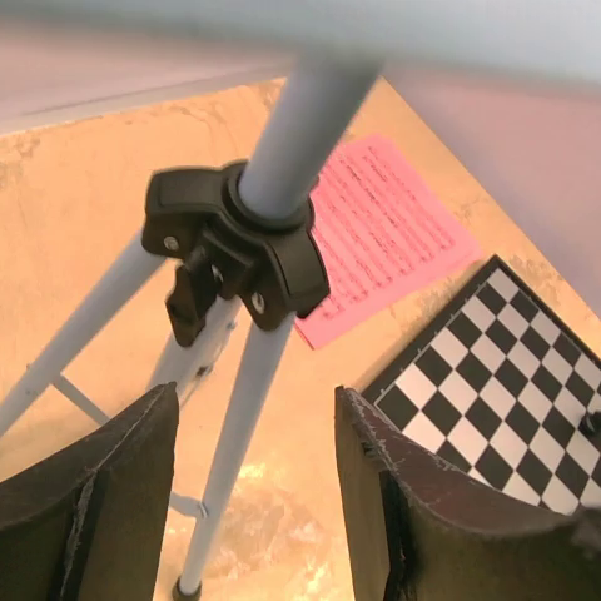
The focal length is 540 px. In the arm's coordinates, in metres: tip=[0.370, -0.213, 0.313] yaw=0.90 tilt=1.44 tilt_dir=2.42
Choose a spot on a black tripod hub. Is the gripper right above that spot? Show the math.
Black tripod hub: at (239, 243)
Spot straight below the gripper: (121, 555)
Offset right in the image ≈ -0.011 m, after correcting for the viewing angle (in raw pixels, the point is right of the landing spot)
Offset up in the image ≈ 0.037 m
Image right, in the arm's axes = (cos(yaw), sin(yaw)) = (cos(0.90), sin(0.90)) = (0.622, 0.783)
Image up, in the arm's axes = (-sin(yaw), cos(yaw)) = (-0.783, 0.622)
Move = offset right · image right + offset up · image up = -0.011 · (0.622, 0.783) + 0.037 · (-0.783, 0.622) = (-0.036, 0.014) m
Target = tip + move = (0.370, -0.213) + (-0.036, 0.014) = (0.334, -0.199) m
Length of the move = √((-0.036)² + 0.014²) = 0.039 m
Lined up (within 0.02 m)? 0.039 ≥ 0.02, so no
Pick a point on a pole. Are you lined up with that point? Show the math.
Pole: at (308, 125)
Spot straight below the gripper: (121, 555)
Offset right in the image ≈ -0.005 m, after correcting for the viewing angle (in raw pixels, the point is right of the landing spot)
Offset up in the image ≈ 0.047 m
Image right, in the arm's axes = (cos(yaw), sin(yaw)) = (cos(0.90), sin(0.90)) = (0.622, 0.783)
Image up, in the arm's axes = (-sin(yaw), cos(yaw)) = (-0.783, 0.622)
Move = offset right · image right + offset up · image up = -0.005 · (0.622, 0.783) + 0.047 · (-0.783, 0.622) = (-0.040, 0.025) m
Target = tip + move = (0.370, -0.213) + (-0.040, 0.025) = (0.330, -0.188) m
Length of the move = √((-0.040)² + 0.025²) = 0.047 m
Lined up (within 0.02 m)? 0.047 ≥ 0.02, so no
